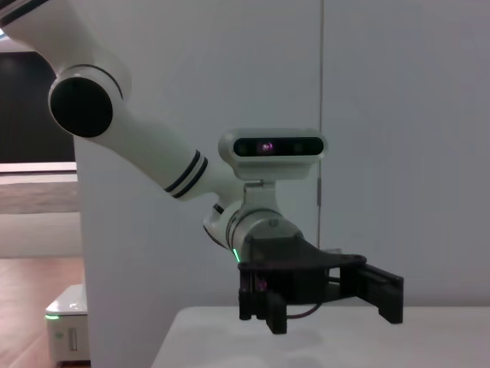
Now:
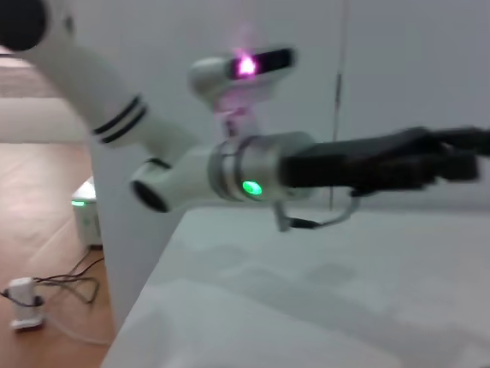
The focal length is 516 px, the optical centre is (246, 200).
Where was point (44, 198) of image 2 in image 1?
[15, 314]
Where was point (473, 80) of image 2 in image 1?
[438, 184]
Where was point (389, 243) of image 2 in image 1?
[376, 334]
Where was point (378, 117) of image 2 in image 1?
[356, 217]
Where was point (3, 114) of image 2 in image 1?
out of view
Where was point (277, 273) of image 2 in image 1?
[272, 364]
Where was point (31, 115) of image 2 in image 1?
[5, 230]
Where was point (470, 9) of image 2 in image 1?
[429, 124]
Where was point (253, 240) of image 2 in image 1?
[246, 334]
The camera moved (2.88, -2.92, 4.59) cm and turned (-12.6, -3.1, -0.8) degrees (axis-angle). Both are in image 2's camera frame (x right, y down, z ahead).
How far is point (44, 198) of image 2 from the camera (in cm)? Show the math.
In image 1: (15, 314)
Lens distortion: small
Without the rotation = (15, 314) rotated by (12.6, 3.1, 0.8) degrees = (52, 195)
Disparity in x = 52 - 44 = 8 px, too small to triangulate
Depth by eye ≈ 274.7 cm
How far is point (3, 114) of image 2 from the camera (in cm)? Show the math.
In image 1: out of view, so can't triangulate
Depth by eye ≈ 421.3 cm
